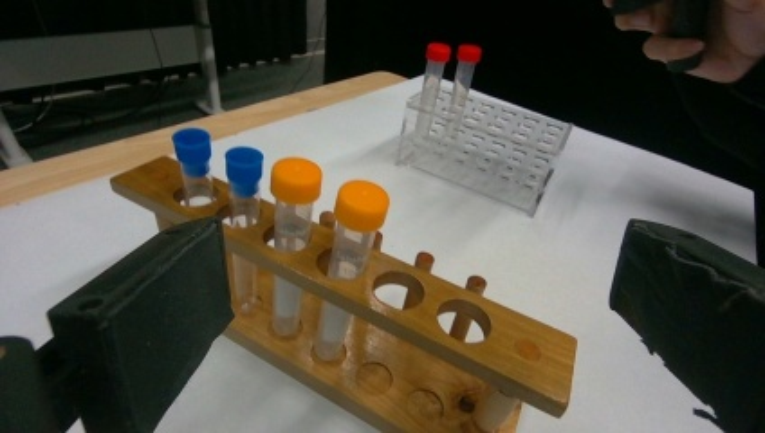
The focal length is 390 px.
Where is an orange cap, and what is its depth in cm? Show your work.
Position in the image: (296, 172)
Edge pixels: (271, 180), (320, 180)
Size in pixels = 320 - 271 = 49 px
Physical size ≈ 2.0 cm
Depth = focal length * physical size / size in pixels = 390 * 2.0 / 49 = 15.9 cm
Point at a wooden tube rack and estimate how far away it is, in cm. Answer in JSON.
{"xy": [412, 376], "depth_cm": 21.6}
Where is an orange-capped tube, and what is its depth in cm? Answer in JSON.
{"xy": [361, 202], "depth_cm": 15.2}
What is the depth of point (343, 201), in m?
0.152
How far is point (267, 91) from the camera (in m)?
2.156
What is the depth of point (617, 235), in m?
0.375
